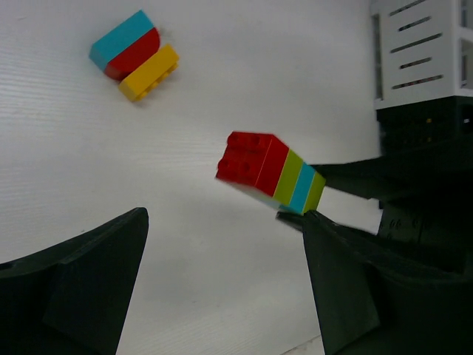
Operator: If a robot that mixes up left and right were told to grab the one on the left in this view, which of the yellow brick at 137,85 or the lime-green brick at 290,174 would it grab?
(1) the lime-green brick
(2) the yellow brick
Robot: 1
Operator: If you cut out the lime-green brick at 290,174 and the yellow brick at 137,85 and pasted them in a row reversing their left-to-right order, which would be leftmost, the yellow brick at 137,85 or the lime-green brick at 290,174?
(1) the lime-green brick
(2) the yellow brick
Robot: 1
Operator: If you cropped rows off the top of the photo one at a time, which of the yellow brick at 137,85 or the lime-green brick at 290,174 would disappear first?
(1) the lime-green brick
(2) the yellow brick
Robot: 2
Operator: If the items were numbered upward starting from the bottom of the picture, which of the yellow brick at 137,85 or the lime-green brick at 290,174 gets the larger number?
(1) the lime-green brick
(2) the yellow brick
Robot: 2
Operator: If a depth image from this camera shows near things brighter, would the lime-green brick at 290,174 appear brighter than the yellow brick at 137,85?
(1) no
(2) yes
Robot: 2
